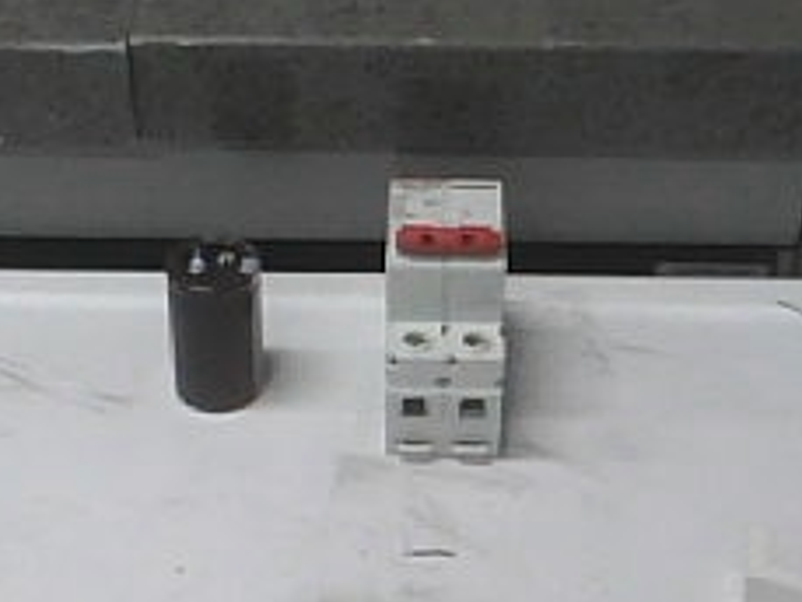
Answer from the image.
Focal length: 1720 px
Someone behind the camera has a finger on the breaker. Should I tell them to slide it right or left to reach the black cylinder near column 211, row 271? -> Left.
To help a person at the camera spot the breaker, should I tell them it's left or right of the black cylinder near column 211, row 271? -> Right.
